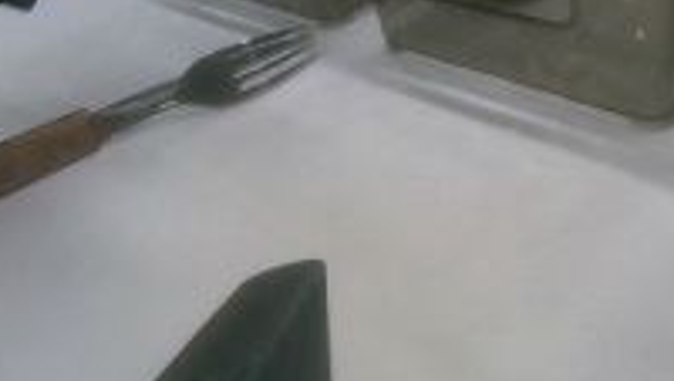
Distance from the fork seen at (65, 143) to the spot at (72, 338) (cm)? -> 11.7
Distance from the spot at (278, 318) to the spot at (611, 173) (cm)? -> 17.8
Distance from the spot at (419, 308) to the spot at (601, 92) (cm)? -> 10.8
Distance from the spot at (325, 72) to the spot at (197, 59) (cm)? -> 7.9
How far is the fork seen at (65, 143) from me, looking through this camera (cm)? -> 33.6
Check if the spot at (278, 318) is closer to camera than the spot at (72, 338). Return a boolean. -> True
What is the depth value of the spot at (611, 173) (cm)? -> 23.3
